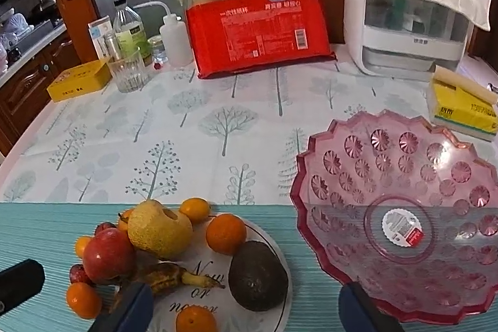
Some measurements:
<question>Set the gripper width for the dark avocado at 259,282: how wide is it?
A: 13 cm B: 8 cm C: 21 cm D: 5 cm</question>
<answer>D</answer>
<question>Checking: how far is the pink bowl at 452,254 from my camera right now?
A: 27 cm B: 6 cm C: 13 cm D: 3 cm</question>
<answer>A</answer>
